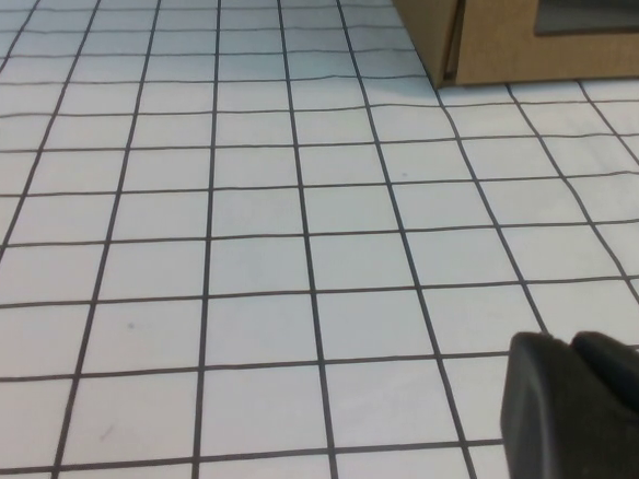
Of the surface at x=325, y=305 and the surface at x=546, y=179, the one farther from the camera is the surface at x=546, y=179.
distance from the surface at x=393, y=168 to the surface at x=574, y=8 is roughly 16.0 cm
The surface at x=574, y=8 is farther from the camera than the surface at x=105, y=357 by 14.7 cm.
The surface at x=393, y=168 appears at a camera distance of 36.7 cm.
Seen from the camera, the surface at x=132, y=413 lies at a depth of 24.5 cm.
